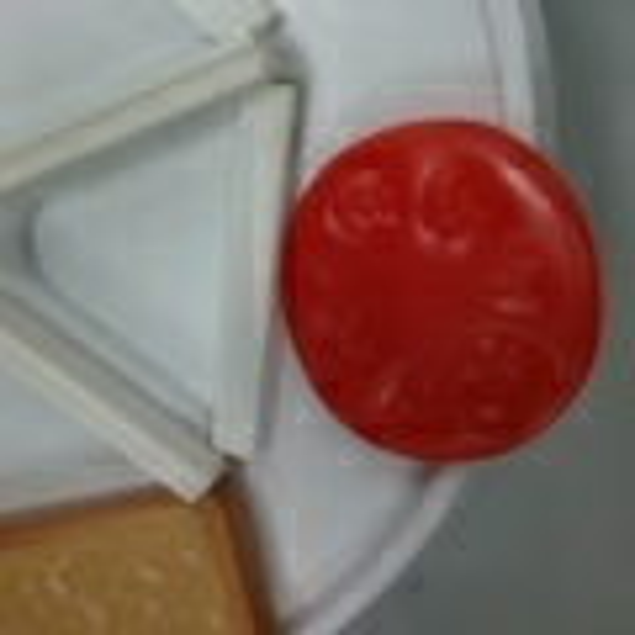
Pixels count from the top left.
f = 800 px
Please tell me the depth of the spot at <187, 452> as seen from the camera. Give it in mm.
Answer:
173
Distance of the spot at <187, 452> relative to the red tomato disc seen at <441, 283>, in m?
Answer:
0.066
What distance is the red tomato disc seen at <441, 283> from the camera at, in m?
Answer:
0.156
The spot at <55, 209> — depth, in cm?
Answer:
17.6
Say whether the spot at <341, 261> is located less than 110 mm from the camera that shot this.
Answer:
No
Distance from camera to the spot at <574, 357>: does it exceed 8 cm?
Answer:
Yes
